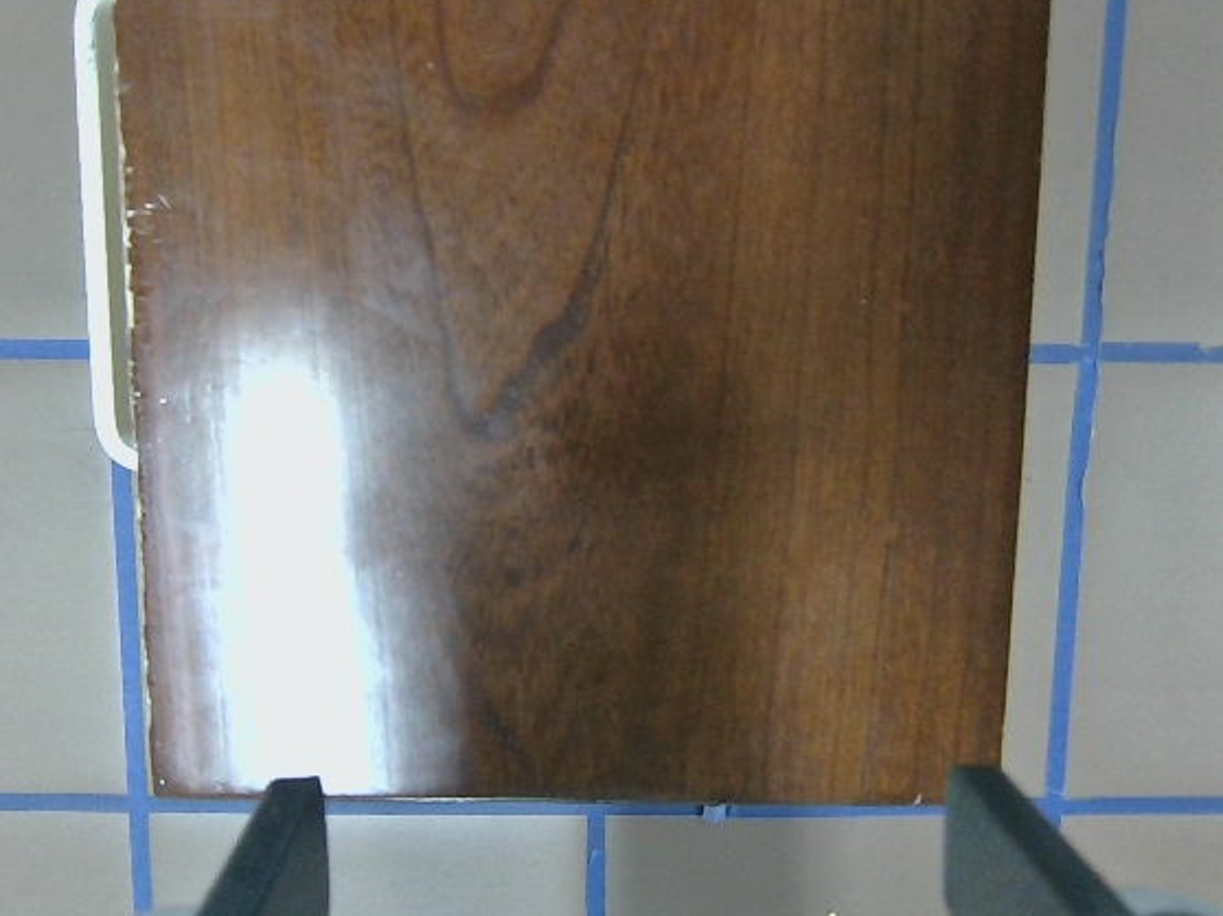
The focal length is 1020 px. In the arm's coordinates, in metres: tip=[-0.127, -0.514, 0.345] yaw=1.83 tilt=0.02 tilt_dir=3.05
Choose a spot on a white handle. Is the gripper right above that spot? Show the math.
White handle: pixel (97, 128)
Going straight down, the gripper lands at: (591, 578)
Gap right in the image ≈ -0.169 m
Gap up in the image ≈ 0.149 m
Image right, in the arm's axes = (cos(yaw), sin(yaw)) = (cos(1.83), sin(1.83)) = (-0.256, 0.967)
Image up, in the arm's axes = (-sin(yaw), cos(yaw)) = (-0.967, -0.256)
Move = gap right × image right + gap up × image up = -0.169 × (-0.256, 0.967) + 0.149 × (-0.967, -0.256) = (-0.101, -0.202) m
New position = tip + move = (-0.127, -0.514) + (-0.101, -0.202) = (-0.228, -0.716) m
Length of the move = √((-0.101)² + (-0.202)²) = 0.226 m
Lined up (within 0.02 m)? 0.226 ≥ 0.02, so no
